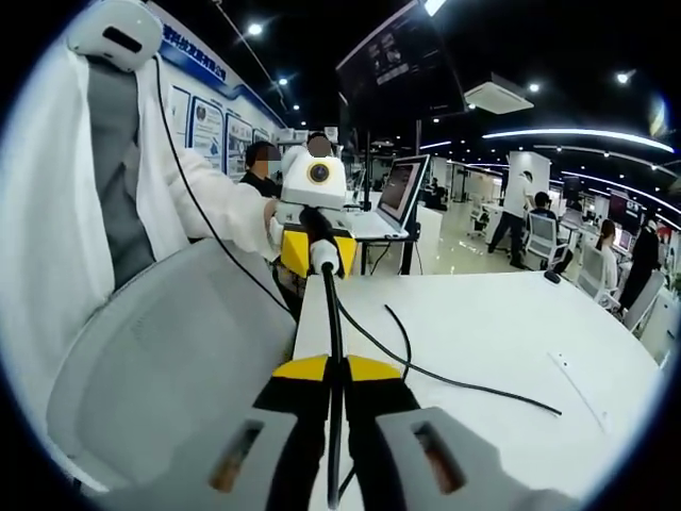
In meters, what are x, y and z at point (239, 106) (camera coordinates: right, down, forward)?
(-1.241, -1.846, 2.122)

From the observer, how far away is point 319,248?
179 mm

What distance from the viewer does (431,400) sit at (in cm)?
28.1

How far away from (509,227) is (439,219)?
72.22 inches

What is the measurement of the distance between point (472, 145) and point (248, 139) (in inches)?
192.54

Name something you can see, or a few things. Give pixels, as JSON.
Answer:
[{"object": "cable", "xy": [333, 318]}]

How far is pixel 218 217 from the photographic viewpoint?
30.3cm

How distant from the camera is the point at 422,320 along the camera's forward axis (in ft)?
1.596

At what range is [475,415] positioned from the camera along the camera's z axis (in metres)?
0.235

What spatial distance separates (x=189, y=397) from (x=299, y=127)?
4.721m

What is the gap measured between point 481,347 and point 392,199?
555 millimetres

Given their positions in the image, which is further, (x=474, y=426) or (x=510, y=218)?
(x=510, y=218)

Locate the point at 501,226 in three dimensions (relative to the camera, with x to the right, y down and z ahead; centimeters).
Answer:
(255.6, -47.2, 285.7)

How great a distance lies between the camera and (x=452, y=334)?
431 millimetres

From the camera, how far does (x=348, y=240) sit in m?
0.214

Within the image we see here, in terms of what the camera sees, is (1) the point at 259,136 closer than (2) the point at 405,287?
No

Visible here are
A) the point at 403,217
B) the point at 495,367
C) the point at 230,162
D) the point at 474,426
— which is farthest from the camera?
the point at 230,162

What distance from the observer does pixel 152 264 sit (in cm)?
19.3
